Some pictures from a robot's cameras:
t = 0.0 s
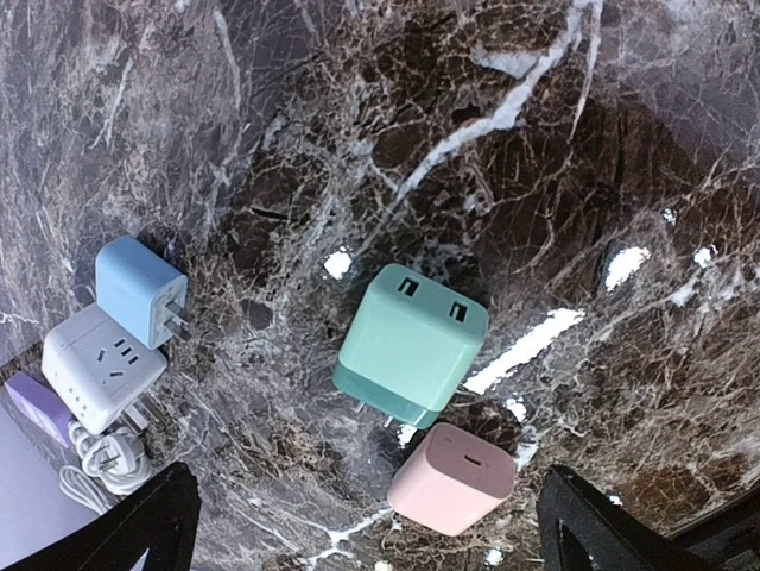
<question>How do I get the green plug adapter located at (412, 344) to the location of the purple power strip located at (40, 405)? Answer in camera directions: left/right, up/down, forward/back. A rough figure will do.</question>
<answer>38 cm left, 12 cm down and 22 cm forward</answer>
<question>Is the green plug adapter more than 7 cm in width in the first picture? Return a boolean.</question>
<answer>false</answer>
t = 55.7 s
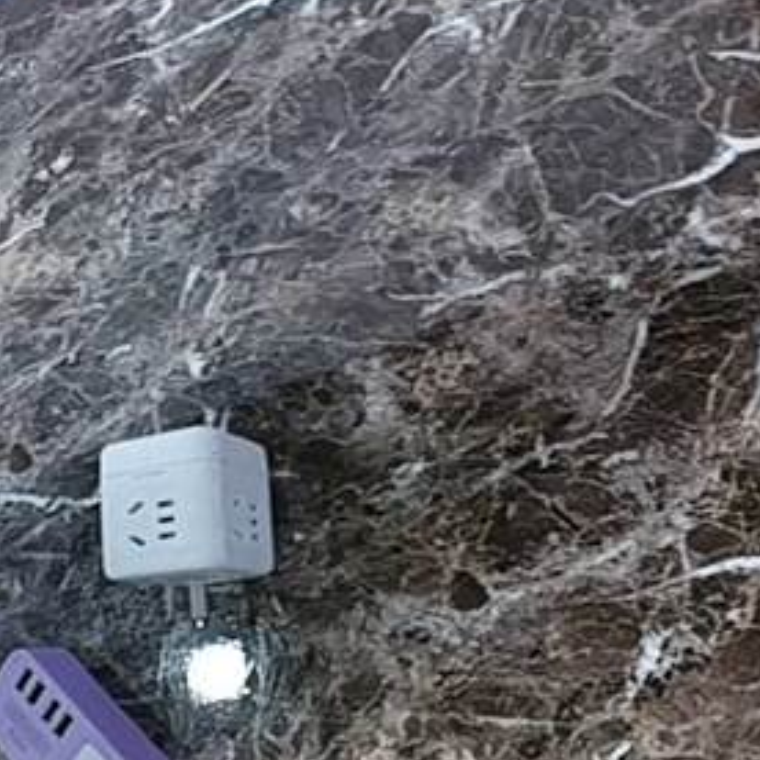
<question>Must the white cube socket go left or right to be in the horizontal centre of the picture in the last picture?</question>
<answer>right</answer>
